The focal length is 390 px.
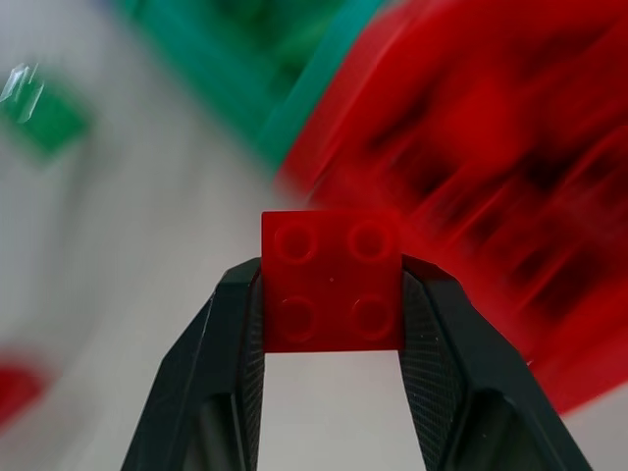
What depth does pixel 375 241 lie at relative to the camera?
86 millimetres

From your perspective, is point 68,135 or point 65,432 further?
point 68,135

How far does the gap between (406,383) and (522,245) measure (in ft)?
0.28

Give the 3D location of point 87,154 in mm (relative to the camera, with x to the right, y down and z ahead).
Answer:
(-111, -40, 193)

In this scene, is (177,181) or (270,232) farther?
(177,181)

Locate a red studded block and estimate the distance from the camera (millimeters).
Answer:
[332,281], 85 millimeters

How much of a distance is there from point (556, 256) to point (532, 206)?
0.82 inches

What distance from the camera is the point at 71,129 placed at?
7.06 inches

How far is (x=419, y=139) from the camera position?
154mm

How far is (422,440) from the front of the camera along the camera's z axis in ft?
0.24

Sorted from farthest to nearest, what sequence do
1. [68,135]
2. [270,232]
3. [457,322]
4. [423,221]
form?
1. [68,135]
2. [423,221]
3. [270,232]
4. [457,322]

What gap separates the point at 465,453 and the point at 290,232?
0.05m

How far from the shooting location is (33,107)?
7.07 inches

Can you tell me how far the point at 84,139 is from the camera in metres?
0.20

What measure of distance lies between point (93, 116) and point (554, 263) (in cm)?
22.3

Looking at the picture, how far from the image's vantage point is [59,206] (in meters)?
0.18

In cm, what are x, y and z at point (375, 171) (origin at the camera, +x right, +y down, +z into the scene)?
(2.6, -2.4, 14.9)

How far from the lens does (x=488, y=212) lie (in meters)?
0.15
